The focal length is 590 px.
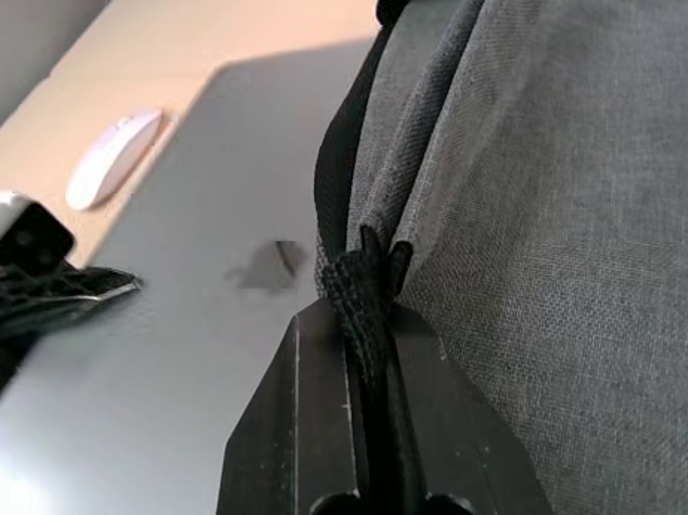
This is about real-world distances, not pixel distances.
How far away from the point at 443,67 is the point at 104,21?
0.761 metres

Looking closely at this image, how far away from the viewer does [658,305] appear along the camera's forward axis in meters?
0.109

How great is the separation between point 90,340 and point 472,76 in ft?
0.680

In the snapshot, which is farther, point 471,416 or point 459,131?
point 459,131

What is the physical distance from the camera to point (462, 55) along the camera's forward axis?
0.354 feet

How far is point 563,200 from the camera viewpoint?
12.7 cm

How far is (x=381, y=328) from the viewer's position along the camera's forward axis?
3.12 inches

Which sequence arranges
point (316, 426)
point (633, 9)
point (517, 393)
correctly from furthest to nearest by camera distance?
point (633, 9) → point (517, 393) → point (316, 426)

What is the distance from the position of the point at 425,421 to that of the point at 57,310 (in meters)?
0.230

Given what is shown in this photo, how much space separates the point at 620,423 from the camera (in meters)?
0.095

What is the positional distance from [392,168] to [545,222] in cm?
4.3

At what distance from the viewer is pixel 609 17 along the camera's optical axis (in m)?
0.177

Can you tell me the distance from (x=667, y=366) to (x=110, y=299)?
0.221 m

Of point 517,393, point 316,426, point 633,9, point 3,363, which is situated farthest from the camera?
point 3,363

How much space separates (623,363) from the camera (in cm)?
10.2

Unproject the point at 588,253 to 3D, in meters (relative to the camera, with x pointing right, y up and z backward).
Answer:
(0.047, 0.001, -0.118)

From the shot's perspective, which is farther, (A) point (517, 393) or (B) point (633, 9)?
(B) point (633, 9)

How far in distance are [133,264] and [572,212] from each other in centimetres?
20.4

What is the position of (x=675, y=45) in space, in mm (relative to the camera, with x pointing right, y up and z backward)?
(90, 58, -167)

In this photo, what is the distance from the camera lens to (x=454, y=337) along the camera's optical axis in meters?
0.107

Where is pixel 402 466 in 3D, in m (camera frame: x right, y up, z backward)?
(0.006, -0.023, -0.064)

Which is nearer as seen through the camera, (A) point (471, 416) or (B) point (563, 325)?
(A) point (471, 416)

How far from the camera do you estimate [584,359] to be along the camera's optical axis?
0.336ft
